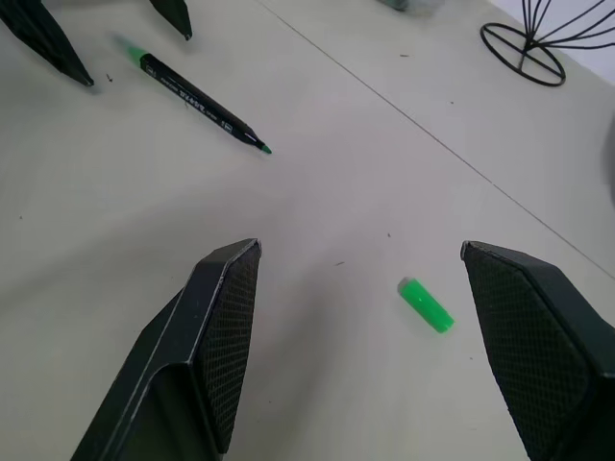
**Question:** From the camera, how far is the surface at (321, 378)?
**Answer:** I'd say 17.8 cm.

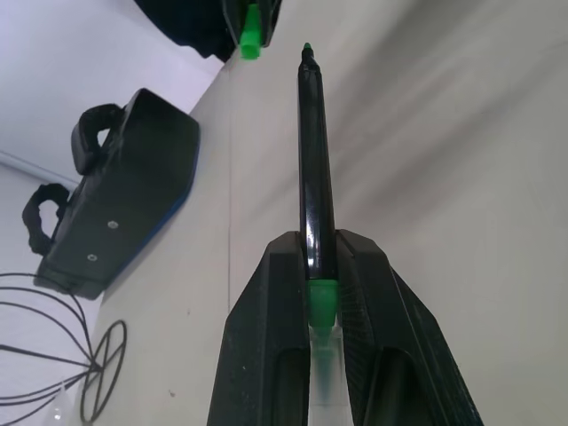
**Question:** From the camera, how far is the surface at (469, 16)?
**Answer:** I'd say 20.9 cm.

